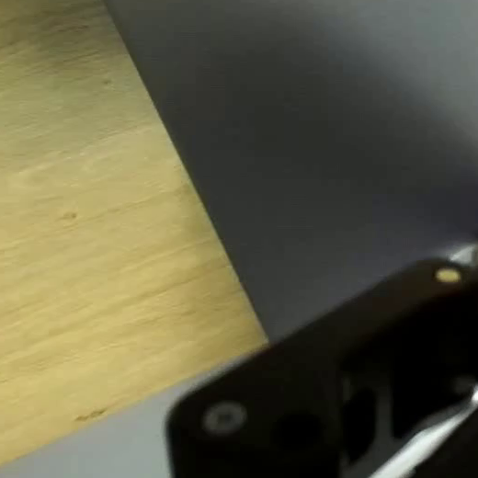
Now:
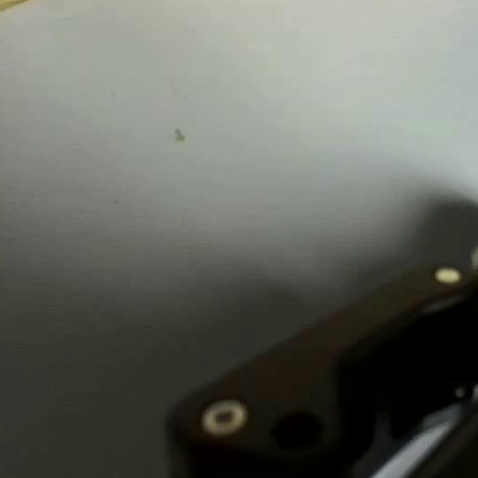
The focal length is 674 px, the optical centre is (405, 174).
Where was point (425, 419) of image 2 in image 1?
on the gripper
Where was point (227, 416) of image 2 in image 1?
on the gripper
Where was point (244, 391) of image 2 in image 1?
on the gripper
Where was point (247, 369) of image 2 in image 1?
on the gripper
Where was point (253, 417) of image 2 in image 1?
on the gripper
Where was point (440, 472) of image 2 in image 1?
on the gripper
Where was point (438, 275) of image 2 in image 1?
on the gripper
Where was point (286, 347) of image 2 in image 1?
on the gripper
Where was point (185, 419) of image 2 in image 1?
on the gripper
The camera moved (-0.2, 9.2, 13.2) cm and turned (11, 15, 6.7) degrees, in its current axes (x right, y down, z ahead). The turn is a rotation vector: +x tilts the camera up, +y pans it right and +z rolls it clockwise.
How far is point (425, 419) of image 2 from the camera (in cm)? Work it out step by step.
Same point in image 1: it moves with the camera, so can't triangulate
Estimated depth ≈ 12.2 cm
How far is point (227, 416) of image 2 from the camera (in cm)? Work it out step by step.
Same point in image 1: it moves with the camera, so can't triangulate
Estimated depth ≈ 9.2 cm
